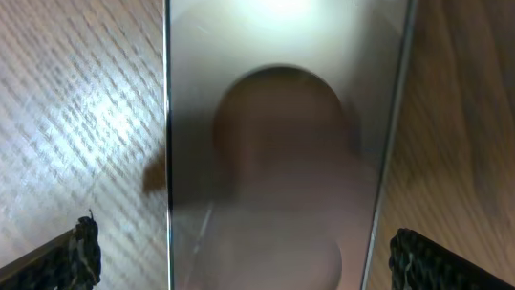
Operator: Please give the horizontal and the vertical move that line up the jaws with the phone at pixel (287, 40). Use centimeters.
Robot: right 1.3, then up 5.5
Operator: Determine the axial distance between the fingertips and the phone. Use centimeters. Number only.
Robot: 3.9
